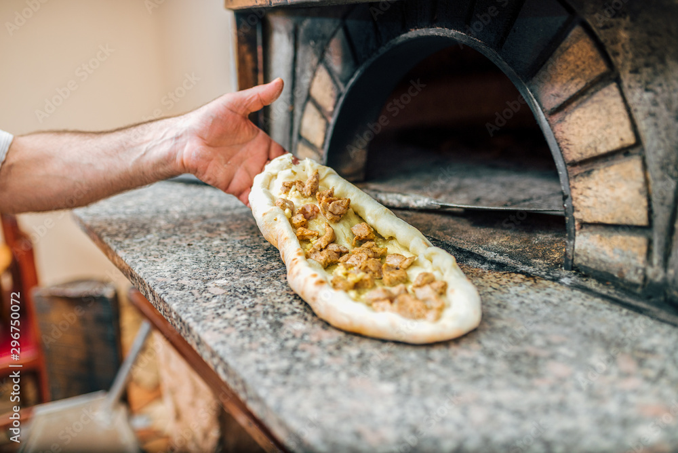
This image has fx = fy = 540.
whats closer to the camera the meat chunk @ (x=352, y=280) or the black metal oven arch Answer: The meat chunk
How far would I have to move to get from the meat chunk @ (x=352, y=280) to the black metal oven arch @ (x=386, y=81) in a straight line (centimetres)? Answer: Approx. 43.4 centimetres
